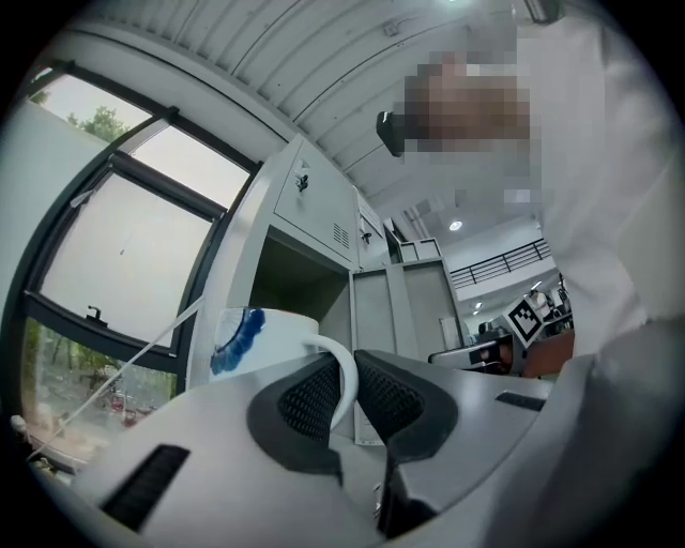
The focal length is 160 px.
What's the 3D distance point <344, 173> to point <261, 267>?
A) 346.4 cm
B) 167.4 cm
Answer: B
How far off is point <261, 267> from whoever took this picture?
A) 10.5 cm
B) 26.8 cm
C) 16.7 cm
D) 43.0 cm
Answer: D
depth of point <370, 329>
A) 78.4 cm
B) 36.9 cm
Answer: B
Say which is more distant from the camera: point <344, 173> or point <316, 181>.
A) point <316, 181>
B) point <344, 173>
Answer: B
What's the additional depth of point <406, 173> compared with point <252, 250>?
A) 82.7 cm
B) 144.4 cm
Answer: B
depth of point <331, 377>
A) 8.9 cm
B) 15.5 cm
Answer: A
distance point <370, 329> and point <406, 173>
A) 107.8 cm
B) 361.5 cm
C) 197.4 cm
D) 662.1 cm
Answer: C
